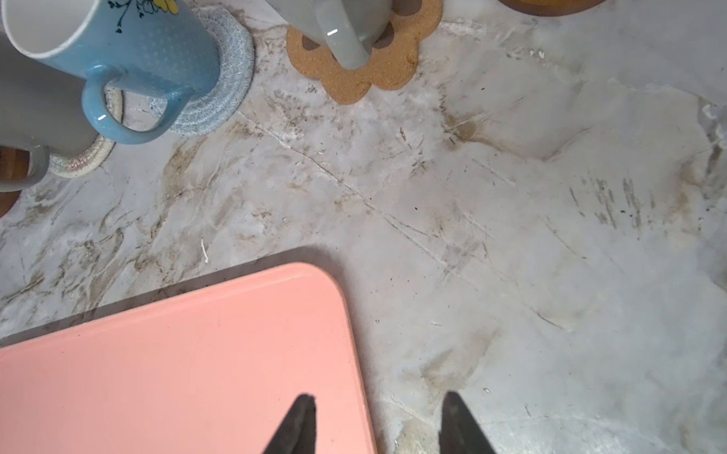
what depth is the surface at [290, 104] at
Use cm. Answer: 27.7 centimeters from the camera.
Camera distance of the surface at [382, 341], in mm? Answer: Maybe 244 millimeters.
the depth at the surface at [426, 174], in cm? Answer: About 24.0 centimeters.
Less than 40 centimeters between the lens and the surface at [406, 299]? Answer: yes
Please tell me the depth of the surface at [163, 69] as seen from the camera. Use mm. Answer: I'd say 243 millimeters.
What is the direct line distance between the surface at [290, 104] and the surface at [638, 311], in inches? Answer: Just about 10.2 inches.
